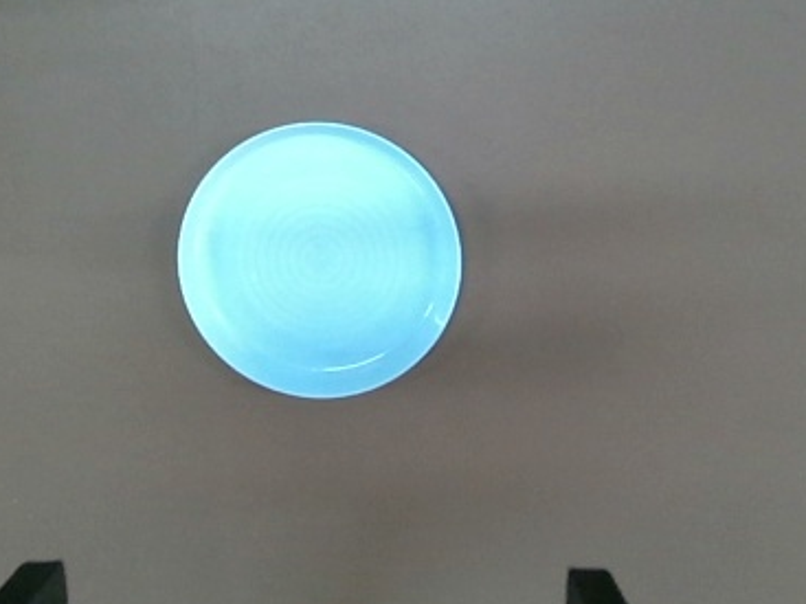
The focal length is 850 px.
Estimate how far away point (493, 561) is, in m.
0.63
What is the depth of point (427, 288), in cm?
57.3
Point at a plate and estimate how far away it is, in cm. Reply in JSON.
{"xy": [319, 255], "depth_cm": 56.9}
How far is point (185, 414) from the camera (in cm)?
60.0
